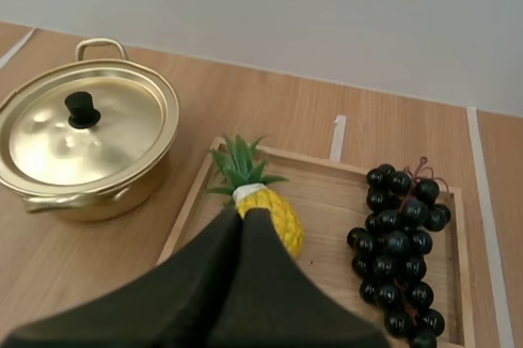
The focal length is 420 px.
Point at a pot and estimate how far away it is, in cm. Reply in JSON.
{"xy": [81, 137], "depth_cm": 36.2}
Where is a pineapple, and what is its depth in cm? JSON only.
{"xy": [259, 199], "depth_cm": 34.6}
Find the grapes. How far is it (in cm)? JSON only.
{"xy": [401, 255], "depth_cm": 33.0}
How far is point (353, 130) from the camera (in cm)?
49.3
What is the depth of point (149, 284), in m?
0.07
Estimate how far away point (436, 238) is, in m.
0.39
